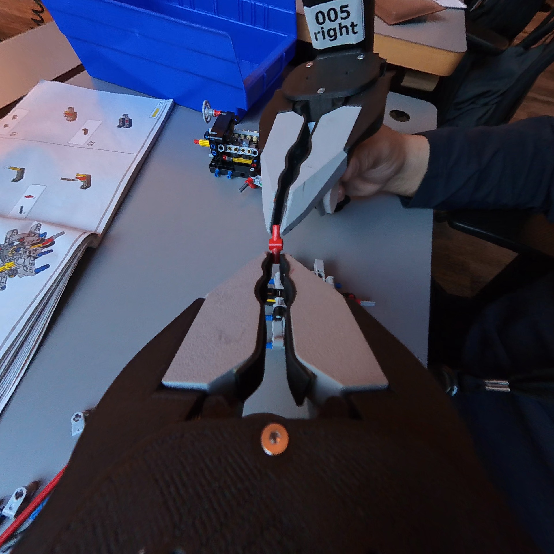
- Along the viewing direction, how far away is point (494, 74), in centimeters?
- Roughly 68.2 cm.
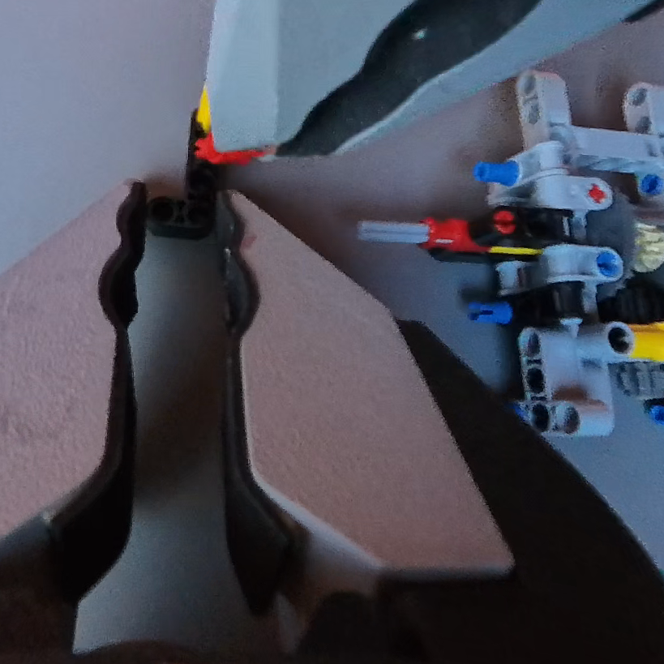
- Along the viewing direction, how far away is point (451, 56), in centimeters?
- Roughly 10.0 cm.
